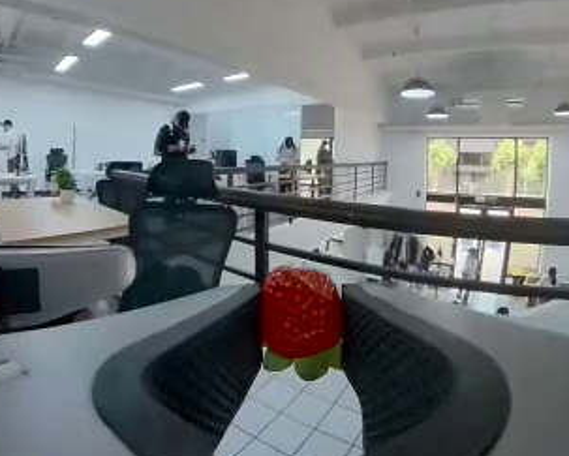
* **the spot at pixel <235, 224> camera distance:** 126.6 cm
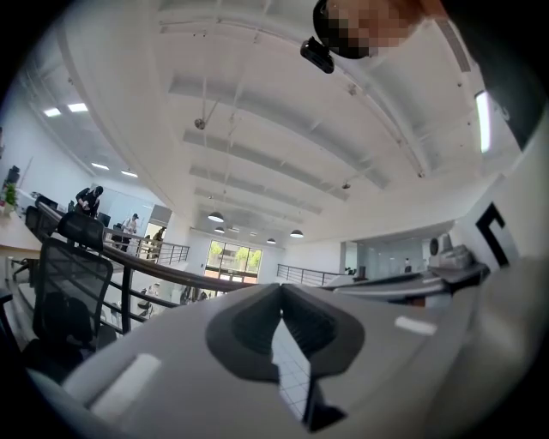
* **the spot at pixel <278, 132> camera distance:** 251.5 cm
